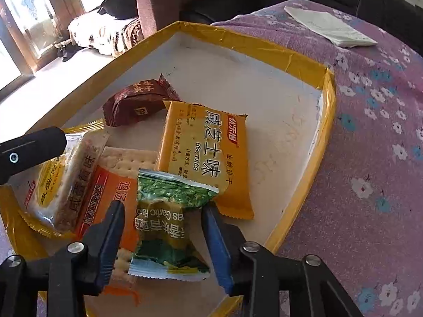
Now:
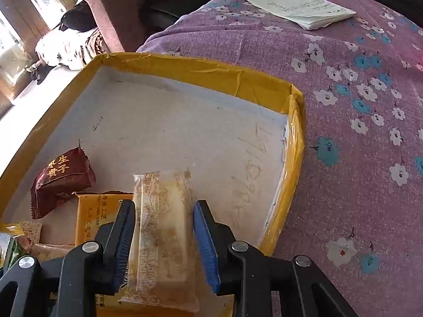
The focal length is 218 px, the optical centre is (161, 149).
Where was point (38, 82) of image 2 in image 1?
[64, 60]
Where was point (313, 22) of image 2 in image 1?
[342, 41]
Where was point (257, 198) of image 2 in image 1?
[301, 138]
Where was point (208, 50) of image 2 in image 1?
hidden
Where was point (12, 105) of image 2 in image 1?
[33, 77]
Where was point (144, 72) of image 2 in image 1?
[215, 42]
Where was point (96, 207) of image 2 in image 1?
[187, 110]
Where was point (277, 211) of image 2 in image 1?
[322, 131]
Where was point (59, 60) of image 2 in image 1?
[91, 42]
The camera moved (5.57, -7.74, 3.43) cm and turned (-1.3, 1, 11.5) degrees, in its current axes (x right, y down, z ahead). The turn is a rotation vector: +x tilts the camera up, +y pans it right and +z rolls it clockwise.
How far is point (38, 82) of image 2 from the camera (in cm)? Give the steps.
Match in image 1: (64, 60)
Lens distortion: too large to triangulate
Estimated depth ≈ 229.6 cm
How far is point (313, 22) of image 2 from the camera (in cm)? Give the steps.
Match in image 1: (342, 41)
Lens distortion: too large to triangulate
Estimated depth ≈ 21.8 cm
